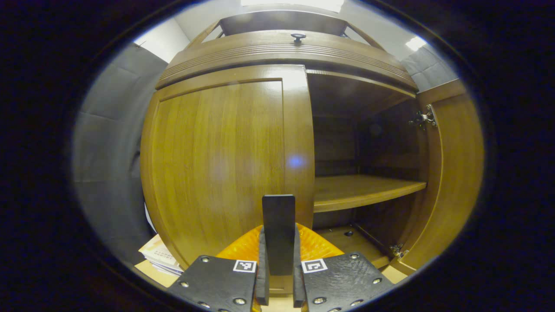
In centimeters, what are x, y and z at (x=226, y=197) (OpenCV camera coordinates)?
(-6.6, 6.0, 16.8)

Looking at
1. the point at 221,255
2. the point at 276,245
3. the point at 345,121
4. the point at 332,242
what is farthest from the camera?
the point at 345,121

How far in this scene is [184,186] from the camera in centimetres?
17.0

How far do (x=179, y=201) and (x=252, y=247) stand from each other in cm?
15.7

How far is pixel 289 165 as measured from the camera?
6.55 inches

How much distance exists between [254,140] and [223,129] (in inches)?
1.81

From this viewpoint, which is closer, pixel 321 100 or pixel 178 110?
pixel 178 110

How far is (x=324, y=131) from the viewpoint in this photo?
48.8 centimetres

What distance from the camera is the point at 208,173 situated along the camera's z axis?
0.17 meters

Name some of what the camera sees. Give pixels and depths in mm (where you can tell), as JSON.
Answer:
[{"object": "shoe cabinet", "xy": [277, 52]}, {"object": "flat wooden shelf", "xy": [364, 191]}, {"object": "flat dark bar handle", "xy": [278, 230], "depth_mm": 102}, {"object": "small round knob", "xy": [298, 37]}]

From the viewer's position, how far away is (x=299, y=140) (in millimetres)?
167

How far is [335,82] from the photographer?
204mm

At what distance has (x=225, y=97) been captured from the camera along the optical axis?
17.0cm

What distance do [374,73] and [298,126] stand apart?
0.21m

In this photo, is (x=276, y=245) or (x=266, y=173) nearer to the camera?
(x=276, y=245)

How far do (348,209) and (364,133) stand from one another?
14.79 inches

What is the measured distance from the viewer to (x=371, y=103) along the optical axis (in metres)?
0.28

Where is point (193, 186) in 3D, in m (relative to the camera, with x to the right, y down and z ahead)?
(-0.119, 0.048, 0.170)
